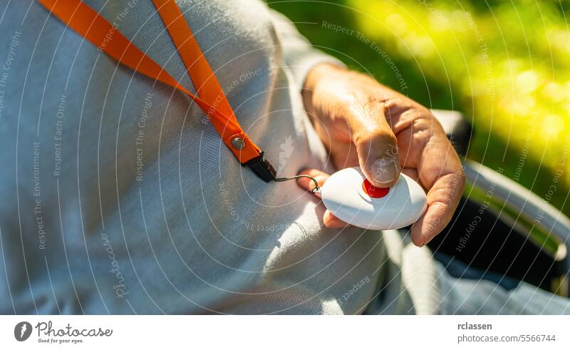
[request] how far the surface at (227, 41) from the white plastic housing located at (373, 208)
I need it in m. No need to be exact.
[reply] About 0.12m, straight-line.
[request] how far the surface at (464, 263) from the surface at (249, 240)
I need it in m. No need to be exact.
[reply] About 0.16m, straight-line.
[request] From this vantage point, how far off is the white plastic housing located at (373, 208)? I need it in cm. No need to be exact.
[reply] 40cm.
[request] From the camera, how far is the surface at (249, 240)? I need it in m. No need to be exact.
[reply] Roughly 0.41m.
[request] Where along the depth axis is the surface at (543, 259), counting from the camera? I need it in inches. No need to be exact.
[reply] It's 19in away.
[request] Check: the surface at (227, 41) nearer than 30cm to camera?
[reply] no
